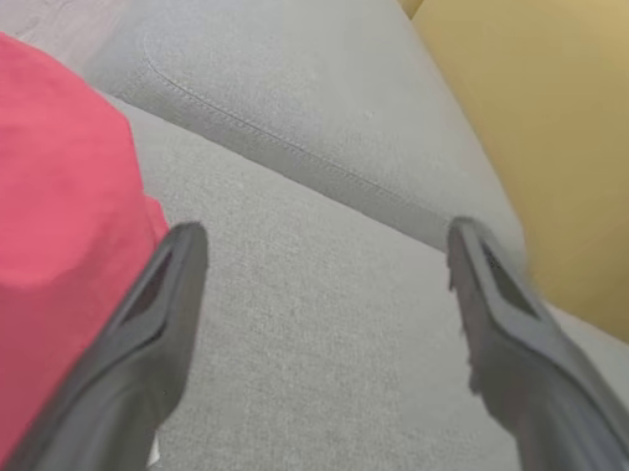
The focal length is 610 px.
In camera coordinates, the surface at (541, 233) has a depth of 0.818 metres.
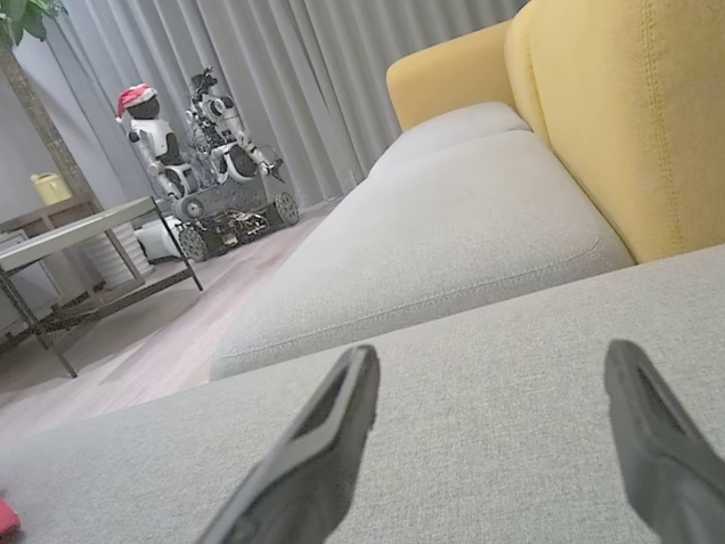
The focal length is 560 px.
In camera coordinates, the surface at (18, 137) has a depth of 3.463 metres.
